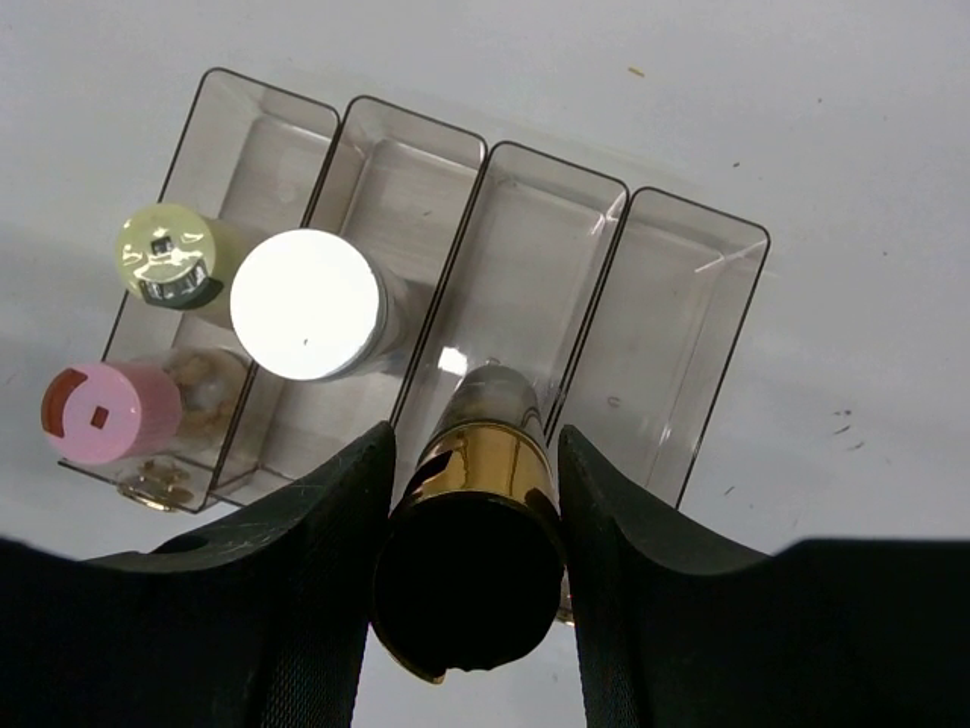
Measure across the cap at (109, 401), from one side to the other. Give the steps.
Actual size ≈ 4.3 cm
Opposite edges: (104, 363), (118, 459)
Apparent size = √((118 - 104)² + (459 - 363)²) = 97 px
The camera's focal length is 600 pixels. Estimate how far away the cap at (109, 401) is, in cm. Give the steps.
Depth = focal length × actual size / apparent size = 600 × 4.3 / 97 = 26.6 cm
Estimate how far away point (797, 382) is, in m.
0.374
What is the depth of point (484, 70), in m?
0.374
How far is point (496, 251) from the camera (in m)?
0.374
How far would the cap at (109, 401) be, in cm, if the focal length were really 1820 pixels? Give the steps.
Depth = focal length × actual size / apparent size = 1820 × 4.3 / 97 = 80.7 cm
